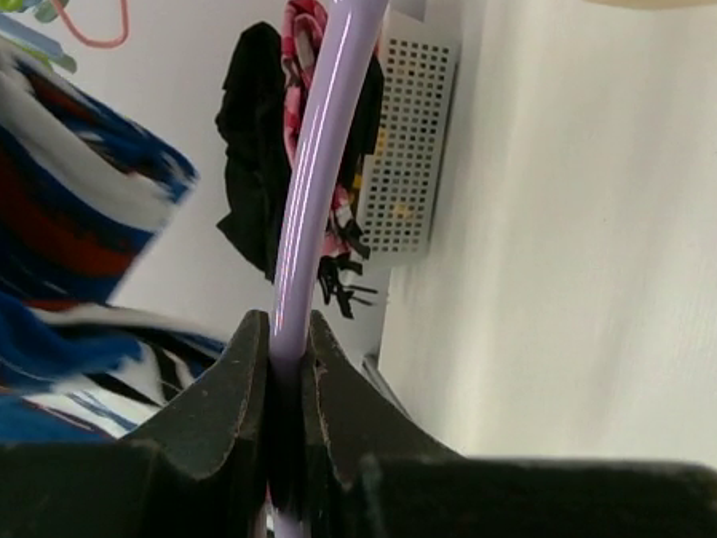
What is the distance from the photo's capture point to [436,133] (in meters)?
0.751

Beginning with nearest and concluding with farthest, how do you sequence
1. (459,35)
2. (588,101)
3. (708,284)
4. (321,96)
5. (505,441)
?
1. (321,96)
2. (708,284)
3. (588,101)
4. (505,441)
5. (459,35)

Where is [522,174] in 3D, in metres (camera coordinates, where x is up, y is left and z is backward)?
(0.086, -0.149, -0.579)

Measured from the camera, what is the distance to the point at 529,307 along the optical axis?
55.6 centimetres

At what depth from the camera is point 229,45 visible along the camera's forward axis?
2.970ft

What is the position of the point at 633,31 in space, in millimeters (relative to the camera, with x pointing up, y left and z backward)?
(166, -191, -442)

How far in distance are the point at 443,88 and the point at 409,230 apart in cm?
17.3

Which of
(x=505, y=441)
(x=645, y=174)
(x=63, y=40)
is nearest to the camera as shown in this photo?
(x=645, y=174)

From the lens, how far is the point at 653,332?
0.408 meters

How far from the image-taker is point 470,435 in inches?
25.59

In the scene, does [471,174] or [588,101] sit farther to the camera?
[471,174]

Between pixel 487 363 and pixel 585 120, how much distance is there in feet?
0.813

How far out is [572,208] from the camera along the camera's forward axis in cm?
50.1

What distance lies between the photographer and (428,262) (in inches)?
31.46

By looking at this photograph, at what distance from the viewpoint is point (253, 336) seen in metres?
0.122

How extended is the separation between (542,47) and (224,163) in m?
0.534

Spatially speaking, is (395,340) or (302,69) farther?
(395,340)

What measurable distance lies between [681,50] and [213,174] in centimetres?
69.2

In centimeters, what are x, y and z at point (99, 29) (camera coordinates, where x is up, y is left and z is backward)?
(34.6, 37.3, -85.6)

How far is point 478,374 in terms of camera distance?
643 millimetres

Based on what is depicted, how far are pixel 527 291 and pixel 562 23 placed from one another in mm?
230

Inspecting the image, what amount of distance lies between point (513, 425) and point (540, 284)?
12.7cm

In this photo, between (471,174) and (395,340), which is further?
(395,340)
